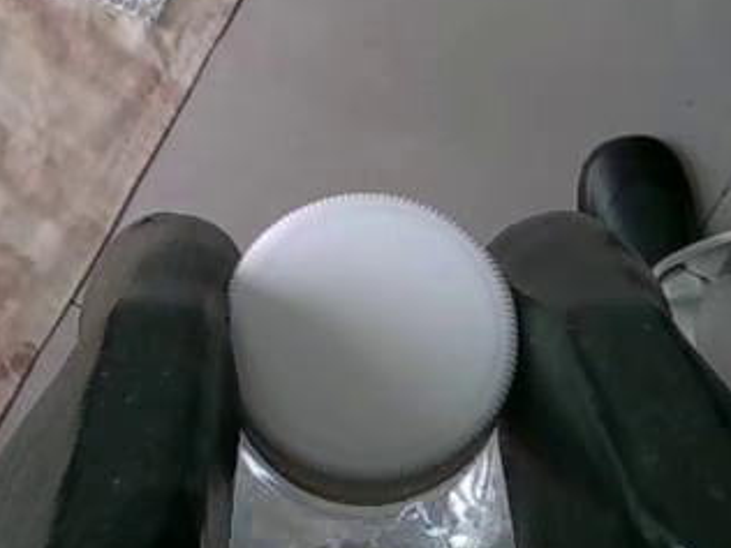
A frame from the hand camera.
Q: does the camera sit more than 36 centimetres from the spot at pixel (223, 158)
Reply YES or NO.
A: YES.
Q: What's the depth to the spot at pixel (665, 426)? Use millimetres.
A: 66 millimetres.
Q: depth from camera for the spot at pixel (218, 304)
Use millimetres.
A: 79 millimetres.
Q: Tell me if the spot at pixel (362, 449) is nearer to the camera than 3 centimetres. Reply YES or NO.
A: NO.
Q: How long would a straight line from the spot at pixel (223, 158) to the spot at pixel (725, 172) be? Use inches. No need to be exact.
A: 13 inches.
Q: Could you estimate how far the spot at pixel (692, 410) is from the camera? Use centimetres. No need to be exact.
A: 7 centimetres.
